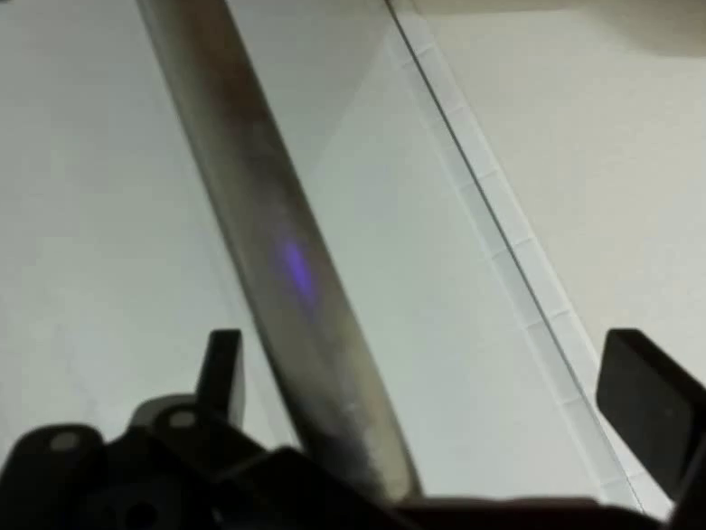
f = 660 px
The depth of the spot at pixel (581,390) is 37.0in.
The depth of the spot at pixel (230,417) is 5.0in.
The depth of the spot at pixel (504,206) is 38.9in.
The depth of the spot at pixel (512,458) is 37.1in.
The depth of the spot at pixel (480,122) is 39.5in.
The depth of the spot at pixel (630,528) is 3.7in.
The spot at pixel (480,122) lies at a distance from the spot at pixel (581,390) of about 16.1in.
